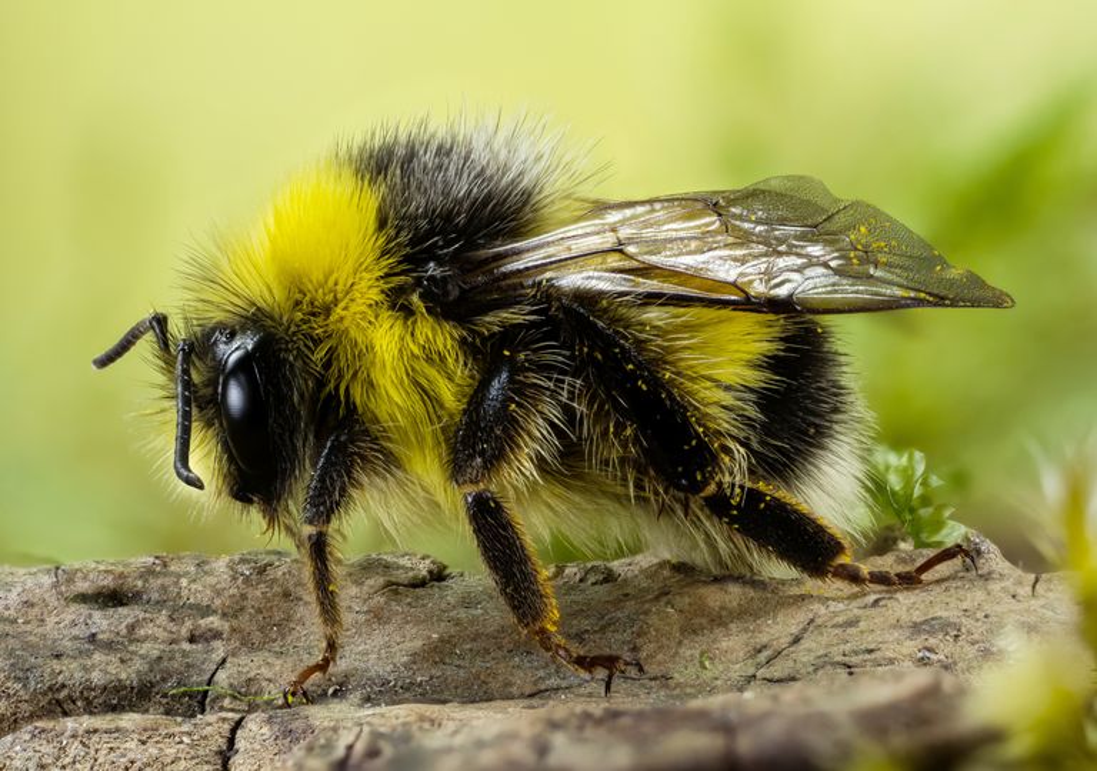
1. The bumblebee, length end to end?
1.6 centimeters
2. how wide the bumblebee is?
0.9 centimeters
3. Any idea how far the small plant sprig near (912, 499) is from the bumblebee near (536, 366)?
0.9 centimeters
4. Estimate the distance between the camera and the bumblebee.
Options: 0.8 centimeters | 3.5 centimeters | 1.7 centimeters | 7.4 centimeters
3.5 centimeters
